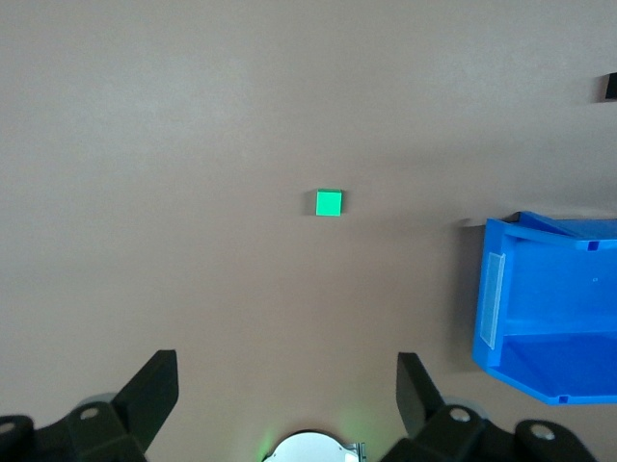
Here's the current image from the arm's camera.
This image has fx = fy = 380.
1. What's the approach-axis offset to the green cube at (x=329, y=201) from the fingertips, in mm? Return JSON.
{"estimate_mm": 405}
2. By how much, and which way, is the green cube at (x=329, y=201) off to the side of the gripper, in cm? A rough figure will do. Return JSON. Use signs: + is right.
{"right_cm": 4}
